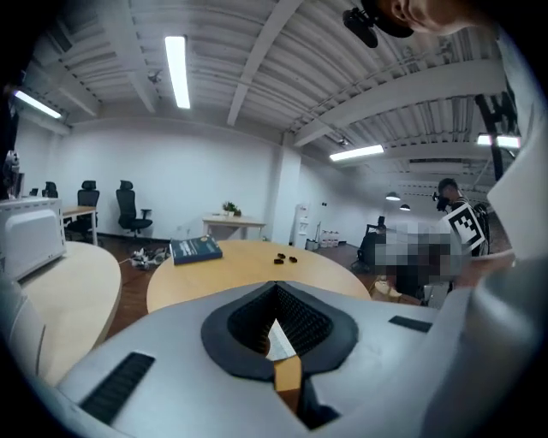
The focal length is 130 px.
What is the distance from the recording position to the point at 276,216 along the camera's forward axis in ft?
10.116

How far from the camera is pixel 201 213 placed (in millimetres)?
2532

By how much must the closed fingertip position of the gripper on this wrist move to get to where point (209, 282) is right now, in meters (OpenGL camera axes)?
(-0.264, -0.197, -0.329)

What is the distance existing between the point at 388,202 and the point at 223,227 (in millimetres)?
7068

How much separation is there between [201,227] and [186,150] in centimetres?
167.8

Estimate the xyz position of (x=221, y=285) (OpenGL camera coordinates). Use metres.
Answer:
(-0.206, -0.256, -0.440)

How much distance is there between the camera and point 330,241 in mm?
4113

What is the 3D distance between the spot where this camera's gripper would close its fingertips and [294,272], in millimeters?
578

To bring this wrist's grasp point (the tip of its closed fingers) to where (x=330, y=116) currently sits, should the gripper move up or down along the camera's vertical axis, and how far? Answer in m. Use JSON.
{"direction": "up", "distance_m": 1.871}

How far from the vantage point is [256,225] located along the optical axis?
207.5cm

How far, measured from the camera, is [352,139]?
2.600 metres

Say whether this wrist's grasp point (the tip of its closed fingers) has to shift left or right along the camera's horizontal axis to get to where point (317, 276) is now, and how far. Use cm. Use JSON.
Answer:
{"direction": "right", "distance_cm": 20.5}

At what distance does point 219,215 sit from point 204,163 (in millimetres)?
1147

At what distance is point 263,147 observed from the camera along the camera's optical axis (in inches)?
113.63

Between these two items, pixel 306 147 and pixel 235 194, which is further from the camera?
pixel 306 147

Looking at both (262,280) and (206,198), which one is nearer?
(262,280)

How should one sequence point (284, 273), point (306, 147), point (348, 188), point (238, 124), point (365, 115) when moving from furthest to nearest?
point (348, 188) > point (306, 147) > point (238, 124) > point (365, 115) > point (284, 273)

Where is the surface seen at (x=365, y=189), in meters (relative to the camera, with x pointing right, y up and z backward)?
(3.956, 1.279, -4.955)

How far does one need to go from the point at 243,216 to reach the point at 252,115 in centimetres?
231.8

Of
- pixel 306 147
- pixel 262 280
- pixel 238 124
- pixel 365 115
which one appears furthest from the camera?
pixel 306 147

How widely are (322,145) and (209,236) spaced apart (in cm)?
384.1

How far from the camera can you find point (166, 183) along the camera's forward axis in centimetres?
209.2

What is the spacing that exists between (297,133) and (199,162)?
7.767ft

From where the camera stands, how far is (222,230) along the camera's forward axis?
9.081 ft

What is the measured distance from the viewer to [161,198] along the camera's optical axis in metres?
2.087

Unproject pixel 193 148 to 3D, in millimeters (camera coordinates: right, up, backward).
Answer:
(-1679, 1451, -2218)

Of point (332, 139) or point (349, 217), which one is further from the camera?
point (349, 217)
